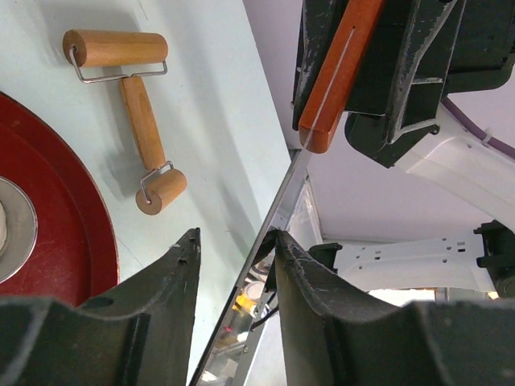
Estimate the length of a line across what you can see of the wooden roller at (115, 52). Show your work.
Actual size ≈ 2.9 cm
Opposite edges: (115, 31), (115, 65)
Size in the image = 65 - 31 = 34 px
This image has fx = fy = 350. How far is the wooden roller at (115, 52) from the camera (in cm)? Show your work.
Depth = focal length * actual size / size in the image = 350 * 2.9 / 34 = 29.9 cm
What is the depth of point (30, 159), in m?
0.262
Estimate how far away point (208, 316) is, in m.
0.479
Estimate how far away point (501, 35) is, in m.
0.237
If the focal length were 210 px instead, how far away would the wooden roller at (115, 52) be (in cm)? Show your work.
Depth = focal length * actual size / size in the image = 210 * 2.9 / 34 = 17.9 cm
